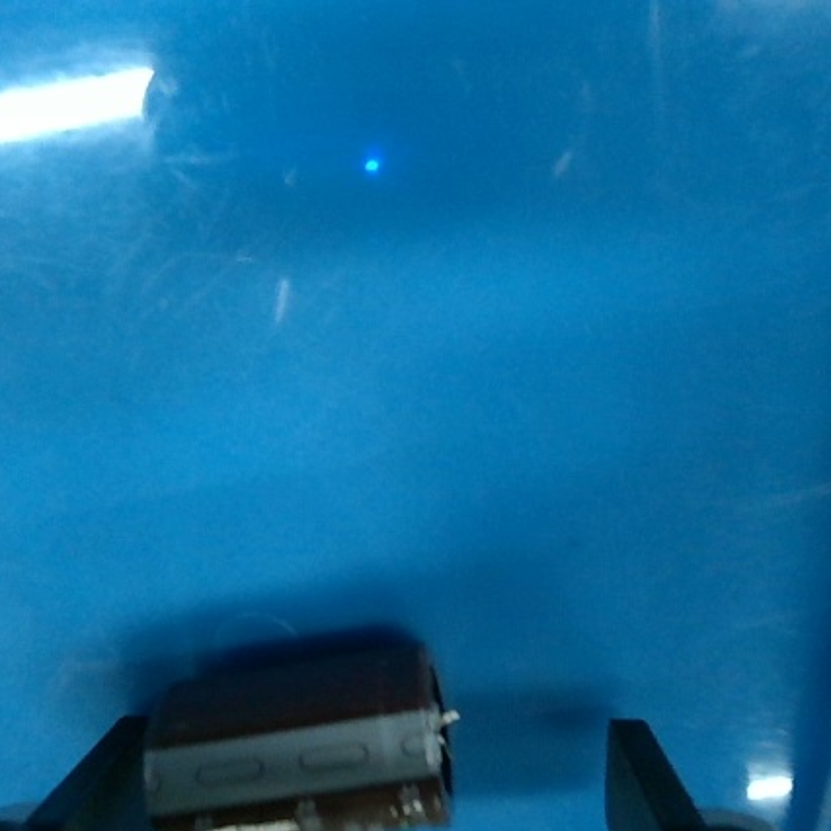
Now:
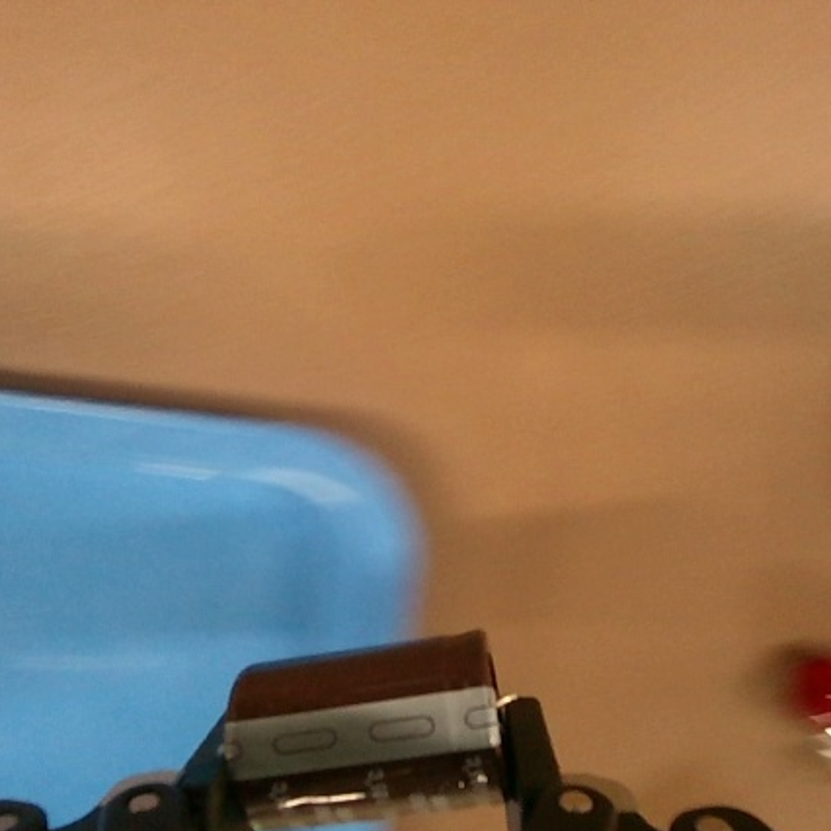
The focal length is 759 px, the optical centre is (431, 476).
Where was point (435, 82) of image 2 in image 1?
out of view
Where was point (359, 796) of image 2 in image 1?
moved
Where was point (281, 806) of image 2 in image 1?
moved
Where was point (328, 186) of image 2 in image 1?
out of view
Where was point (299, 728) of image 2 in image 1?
moved
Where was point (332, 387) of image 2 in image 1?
out of view
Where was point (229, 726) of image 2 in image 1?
on the gripper
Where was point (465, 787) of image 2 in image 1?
moved
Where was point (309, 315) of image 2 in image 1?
out of view
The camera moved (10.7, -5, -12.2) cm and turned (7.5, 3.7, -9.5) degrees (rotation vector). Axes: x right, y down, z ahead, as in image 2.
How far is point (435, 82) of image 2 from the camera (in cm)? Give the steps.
Same point in image 1: out of view, so can't triangulate
Depth by eye ≈ 19.7 cm
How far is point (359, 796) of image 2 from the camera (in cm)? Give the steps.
Same point in image 1: it moved, so can't triangulate
Depth by eye ≈ 12.6 cm
